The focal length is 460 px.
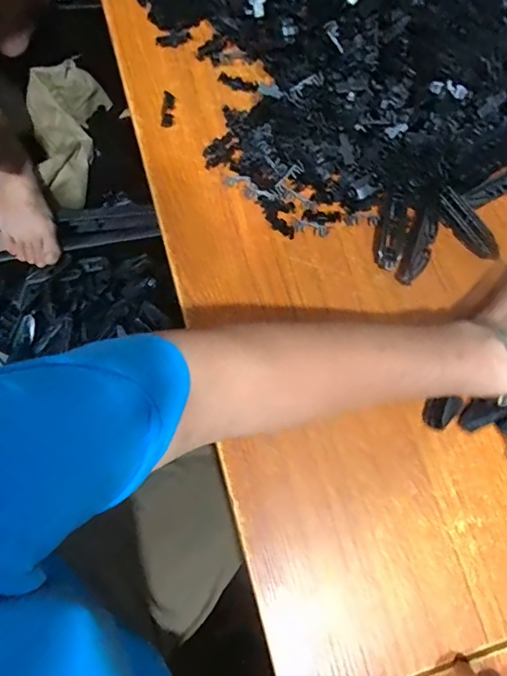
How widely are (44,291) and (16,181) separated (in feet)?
0.530

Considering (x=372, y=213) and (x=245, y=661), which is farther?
(x=245, y=661)

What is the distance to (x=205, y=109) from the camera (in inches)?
17.63

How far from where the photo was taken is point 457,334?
0.327m

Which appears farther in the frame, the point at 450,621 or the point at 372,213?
the point at 372,213

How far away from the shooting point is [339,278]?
1.351 ft

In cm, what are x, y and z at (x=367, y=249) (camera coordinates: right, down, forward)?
(10.2, -8.0, 41.9)

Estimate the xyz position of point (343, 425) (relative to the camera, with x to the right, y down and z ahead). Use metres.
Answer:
(0.073, 0.072, 0.380)

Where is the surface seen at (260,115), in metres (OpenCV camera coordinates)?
(0.006, -0.202, 0.421)

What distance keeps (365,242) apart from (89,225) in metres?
0.473

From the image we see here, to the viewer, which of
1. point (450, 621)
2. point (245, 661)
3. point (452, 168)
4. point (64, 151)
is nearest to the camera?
point (450, 621)

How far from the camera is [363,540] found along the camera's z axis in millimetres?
359

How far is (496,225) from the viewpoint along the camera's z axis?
1.448 ft

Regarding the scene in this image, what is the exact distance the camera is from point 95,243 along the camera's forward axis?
2.341ft

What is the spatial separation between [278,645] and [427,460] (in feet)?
0.594

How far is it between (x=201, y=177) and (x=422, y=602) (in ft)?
1.294

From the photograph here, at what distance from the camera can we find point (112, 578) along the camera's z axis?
0.437m

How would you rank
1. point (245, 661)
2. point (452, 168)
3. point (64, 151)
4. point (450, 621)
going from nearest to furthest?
point (450, 621) → point (452, 168) → point (245, 661) → point (64, 151)

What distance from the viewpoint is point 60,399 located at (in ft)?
0.717

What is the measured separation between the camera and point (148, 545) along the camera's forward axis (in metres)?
0.450

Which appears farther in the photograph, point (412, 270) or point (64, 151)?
point (64, 151)

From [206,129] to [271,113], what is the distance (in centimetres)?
6.4

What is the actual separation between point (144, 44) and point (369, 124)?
0.780 ft
